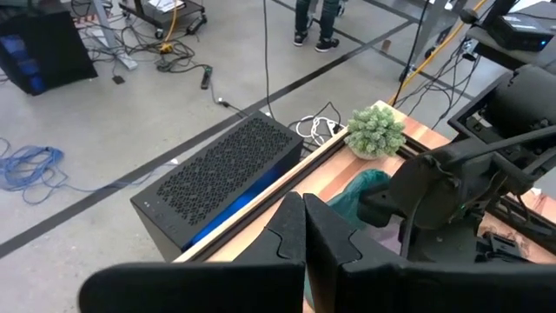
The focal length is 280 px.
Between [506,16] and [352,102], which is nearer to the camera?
[506,16]

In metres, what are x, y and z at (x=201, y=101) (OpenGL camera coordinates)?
(-0.582, 0.430, -2.091)

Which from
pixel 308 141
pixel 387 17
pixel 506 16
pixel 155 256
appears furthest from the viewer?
pixel 387 17

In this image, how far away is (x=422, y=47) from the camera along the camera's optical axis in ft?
8.083

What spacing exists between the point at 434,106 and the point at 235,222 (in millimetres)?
2221

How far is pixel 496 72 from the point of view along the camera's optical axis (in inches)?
106.05

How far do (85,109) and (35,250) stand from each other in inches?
40.27

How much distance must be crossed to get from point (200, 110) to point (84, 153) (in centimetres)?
75.9

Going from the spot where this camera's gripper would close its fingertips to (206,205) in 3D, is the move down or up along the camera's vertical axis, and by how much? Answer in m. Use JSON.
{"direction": "down", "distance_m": 0.126}

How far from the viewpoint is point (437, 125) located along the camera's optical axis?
212.5 centimetres

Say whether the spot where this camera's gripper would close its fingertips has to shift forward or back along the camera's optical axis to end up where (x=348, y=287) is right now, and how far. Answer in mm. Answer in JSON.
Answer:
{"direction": "back", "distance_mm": 53}

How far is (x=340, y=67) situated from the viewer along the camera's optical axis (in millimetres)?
2582

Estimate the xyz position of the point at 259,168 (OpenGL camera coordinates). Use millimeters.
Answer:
(-74, -32, -1004)

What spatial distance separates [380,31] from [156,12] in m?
2.340

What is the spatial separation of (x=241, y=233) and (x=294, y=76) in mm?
1993

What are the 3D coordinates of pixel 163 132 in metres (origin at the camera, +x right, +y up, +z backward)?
(-0.767, 0.175, -1.848)

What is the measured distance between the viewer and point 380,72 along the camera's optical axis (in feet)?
8.528

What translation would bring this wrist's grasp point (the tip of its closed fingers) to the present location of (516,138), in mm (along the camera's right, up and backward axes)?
(195, 37, -131)

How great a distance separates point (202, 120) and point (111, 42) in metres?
1.127

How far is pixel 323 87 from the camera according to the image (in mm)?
2348

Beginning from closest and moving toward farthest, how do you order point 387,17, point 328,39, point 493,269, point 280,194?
point 493,269, point 280,194, point 328,39, point 387,17

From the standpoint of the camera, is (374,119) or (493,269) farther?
(374,119)

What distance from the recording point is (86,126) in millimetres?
1820

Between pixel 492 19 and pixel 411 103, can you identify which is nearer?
pixel 492 19

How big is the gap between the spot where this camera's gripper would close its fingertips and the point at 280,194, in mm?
585

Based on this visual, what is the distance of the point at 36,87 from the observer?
1970 mm

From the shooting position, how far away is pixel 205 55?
2502 mm
